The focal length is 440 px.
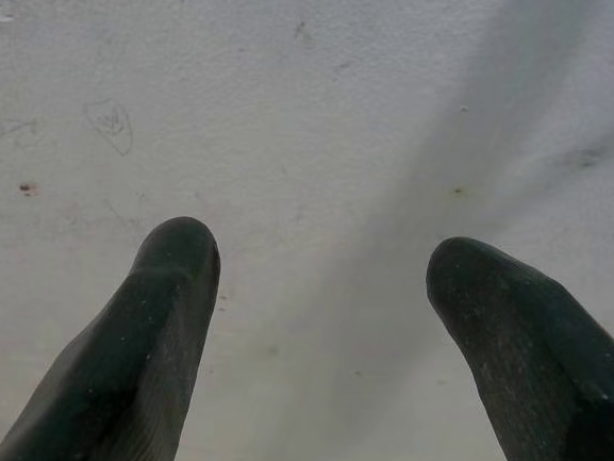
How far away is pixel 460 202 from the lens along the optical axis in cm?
30.3

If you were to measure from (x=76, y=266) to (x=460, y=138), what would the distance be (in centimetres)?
33.2

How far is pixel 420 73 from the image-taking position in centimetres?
24.9

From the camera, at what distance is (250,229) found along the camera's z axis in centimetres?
33.8

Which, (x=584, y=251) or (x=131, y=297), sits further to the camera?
(x=584, y=251)

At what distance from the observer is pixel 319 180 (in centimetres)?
30.2

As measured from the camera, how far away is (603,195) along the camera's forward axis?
28.8 cm

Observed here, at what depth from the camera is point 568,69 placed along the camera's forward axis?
9.40 inches

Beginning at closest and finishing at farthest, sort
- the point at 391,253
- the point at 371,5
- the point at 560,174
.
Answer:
the point at 371,5
the point at 560,174
the point at 391,253

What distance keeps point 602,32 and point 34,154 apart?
35.7 centimetres

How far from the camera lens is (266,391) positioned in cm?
49.4

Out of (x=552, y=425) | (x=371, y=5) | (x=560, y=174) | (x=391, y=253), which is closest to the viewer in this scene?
(x=552, y=425)

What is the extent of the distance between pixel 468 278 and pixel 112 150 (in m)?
0.28

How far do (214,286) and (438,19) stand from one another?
19.8cm

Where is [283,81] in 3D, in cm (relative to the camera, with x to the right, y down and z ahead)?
(-1.4, -8.6, 25.8)

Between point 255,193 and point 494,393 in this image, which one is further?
point 255,193

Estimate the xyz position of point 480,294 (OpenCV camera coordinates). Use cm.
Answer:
(3.2, 1.2, 8.3)

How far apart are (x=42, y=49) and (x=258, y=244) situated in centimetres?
18.8

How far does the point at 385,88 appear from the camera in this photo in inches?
10.07

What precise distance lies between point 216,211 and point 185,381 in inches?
10.23

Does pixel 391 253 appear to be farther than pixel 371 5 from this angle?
Yes

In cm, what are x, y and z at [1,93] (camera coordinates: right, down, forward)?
(-19.6, -8.8, 28.2)

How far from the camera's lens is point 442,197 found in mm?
301
